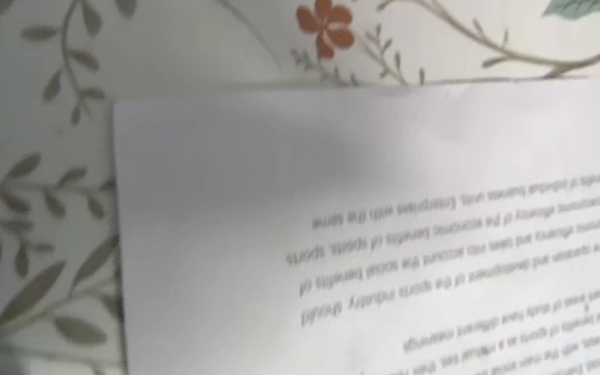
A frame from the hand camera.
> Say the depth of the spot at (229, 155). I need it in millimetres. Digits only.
116
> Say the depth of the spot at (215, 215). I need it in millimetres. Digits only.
116
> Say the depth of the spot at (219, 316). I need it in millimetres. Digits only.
118
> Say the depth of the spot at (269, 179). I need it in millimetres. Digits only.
121
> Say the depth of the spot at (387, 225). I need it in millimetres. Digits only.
135
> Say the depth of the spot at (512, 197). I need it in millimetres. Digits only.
152
